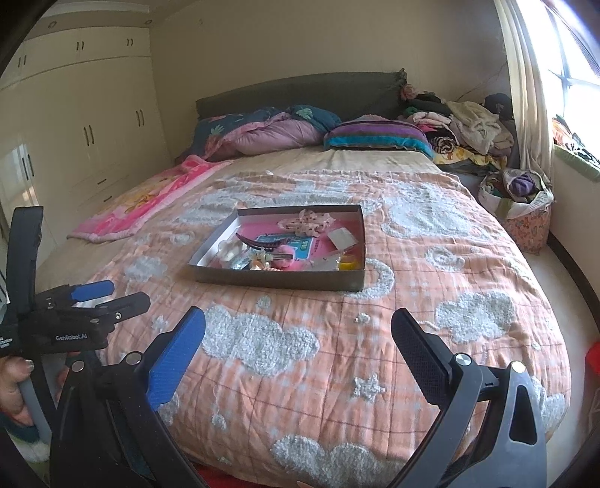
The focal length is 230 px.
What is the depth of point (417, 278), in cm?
32.5
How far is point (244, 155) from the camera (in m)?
1.449
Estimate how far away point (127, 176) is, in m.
2.016
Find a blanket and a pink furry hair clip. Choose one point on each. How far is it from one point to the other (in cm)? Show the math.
Blanket: pixel (299, 383), depth ~ 22.6 cm
Pink furry hair clip: pixel (309, 224), depth ~ 44.6 cm
Difference across the image ~ 19.7 cm
Depth difference = 44.6 - 22.6 = 22.0 cm
Distance = sqrt(difference across the image**2 + depth difference**2) = sqrt(19.7**2 + 22.0**2) = 29.5 cm
